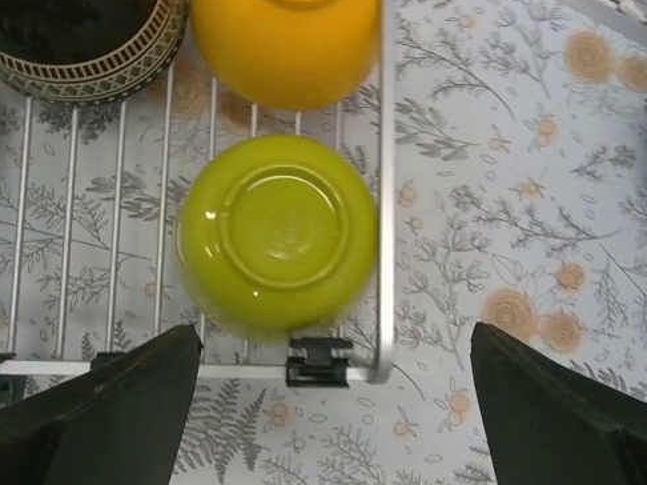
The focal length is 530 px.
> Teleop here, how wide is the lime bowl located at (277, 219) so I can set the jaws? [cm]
9.3 cm.
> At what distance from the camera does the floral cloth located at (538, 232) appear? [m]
0.361 m.
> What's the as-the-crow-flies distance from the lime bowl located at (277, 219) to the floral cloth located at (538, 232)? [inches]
8.2 in.
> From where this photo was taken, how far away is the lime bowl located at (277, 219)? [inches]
9.3 in.
